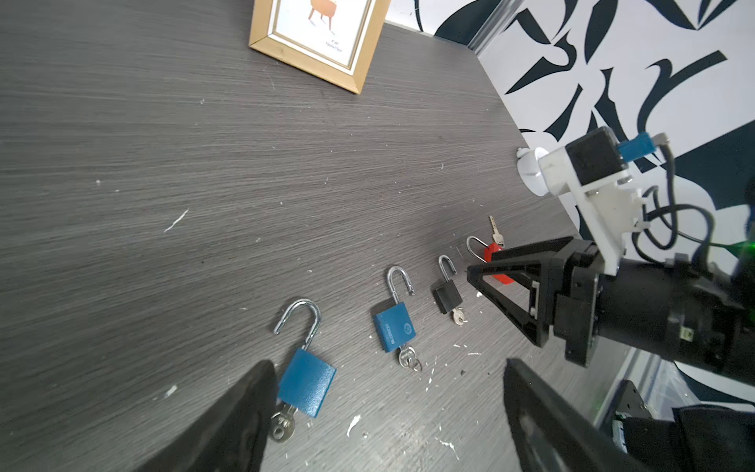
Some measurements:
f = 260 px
Query: Tell me: left or right, which way does the black padlock at (446, 295) have to move in this photo to be in line with the gripper?
Result: left
Query: Compared to the thin key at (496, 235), is the blue padlock at (394, 325) down or up on screen?
Result: down
Query: Quick check: is the gripper on the right side of the blue padlock at (394, 325)? (Y/N)
Result: N
Query: Right or left? Which way must the thin key be moved for it to appear horizontally centred in the photo?
Result: left
